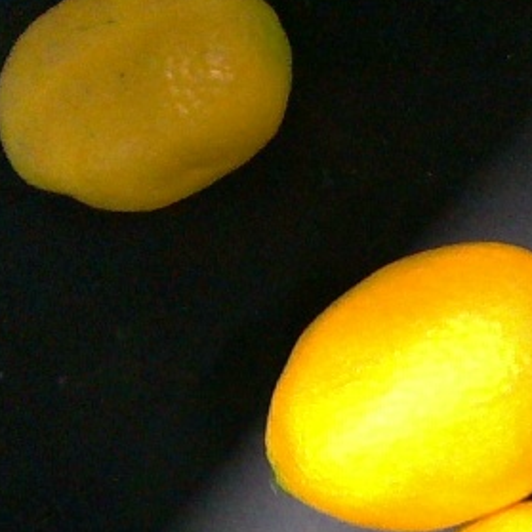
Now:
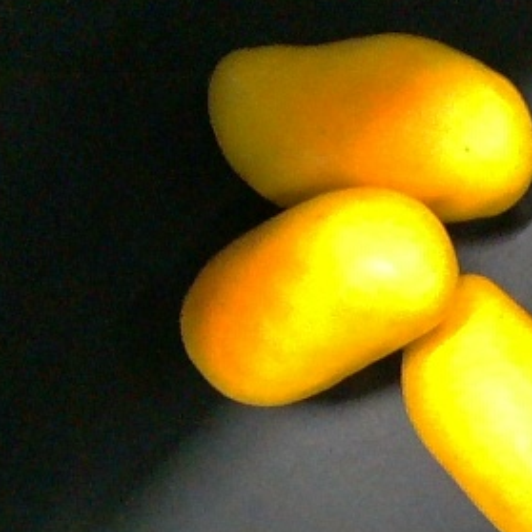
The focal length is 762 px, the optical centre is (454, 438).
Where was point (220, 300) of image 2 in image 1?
out of view
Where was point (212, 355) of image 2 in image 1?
out of view
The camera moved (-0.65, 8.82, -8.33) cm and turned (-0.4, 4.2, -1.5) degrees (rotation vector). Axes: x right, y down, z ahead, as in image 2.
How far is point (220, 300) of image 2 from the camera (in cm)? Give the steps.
Match in image 1: out of view, so can't triangulate
Estimated depth ≈ 24.6 cm
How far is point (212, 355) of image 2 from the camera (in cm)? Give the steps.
Match in image 1: out of view, so can't triangulate
Estimated depth ≈ 25.2 cm
